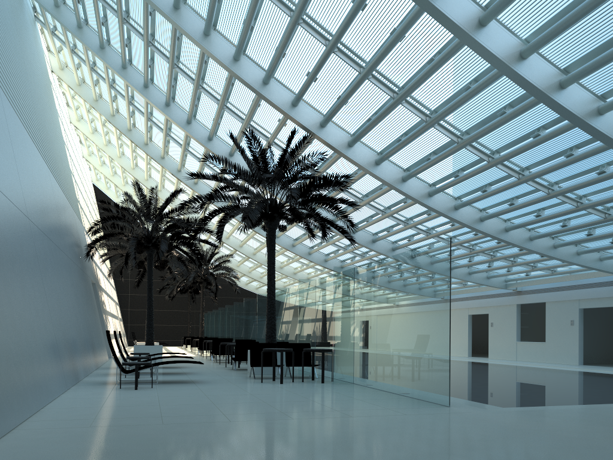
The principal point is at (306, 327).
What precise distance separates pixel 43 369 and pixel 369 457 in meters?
5.82

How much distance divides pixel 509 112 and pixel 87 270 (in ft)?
50.7

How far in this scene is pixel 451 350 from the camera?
96.2 feet

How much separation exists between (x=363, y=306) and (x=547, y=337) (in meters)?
14.2

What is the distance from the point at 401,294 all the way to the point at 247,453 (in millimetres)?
5689

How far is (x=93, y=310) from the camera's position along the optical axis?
740 inches

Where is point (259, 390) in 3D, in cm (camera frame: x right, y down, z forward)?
(-92, 124, 1016)

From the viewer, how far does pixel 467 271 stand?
2308 centimetres

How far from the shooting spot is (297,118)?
14511 mm

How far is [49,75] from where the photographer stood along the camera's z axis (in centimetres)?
2194

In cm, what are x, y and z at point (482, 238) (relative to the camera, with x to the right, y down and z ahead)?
(595, -302, 1769)

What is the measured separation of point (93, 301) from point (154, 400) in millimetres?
12517

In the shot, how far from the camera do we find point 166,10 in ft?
44.3

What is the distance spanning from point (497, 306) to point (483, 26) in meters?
18.1

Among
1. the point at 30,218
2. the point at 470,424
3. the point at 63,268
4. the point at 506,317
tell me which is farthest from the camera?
the point at 506,317

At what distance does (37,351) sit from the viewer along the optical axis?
26.2 feet

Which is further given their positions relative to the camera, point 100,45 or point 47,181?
point 100,45

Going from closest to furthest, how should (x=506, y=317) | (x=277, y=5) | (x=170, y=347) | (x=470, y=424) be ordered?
(x=470, y=424) → (x=277, y=5) → (x=506, y=317) → (x=170, y=347)

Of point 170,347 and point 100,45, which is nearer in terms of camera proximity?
point 100,45

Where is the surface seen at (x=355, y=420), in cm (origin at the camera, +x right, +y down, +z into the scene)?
(64, 121, 678)

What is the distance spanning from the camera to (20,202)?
9.28 m

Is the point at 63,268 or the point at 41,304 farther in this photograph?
the point at 63,268

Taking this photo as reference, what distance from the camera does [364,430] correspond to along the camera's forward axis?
19.9 ft
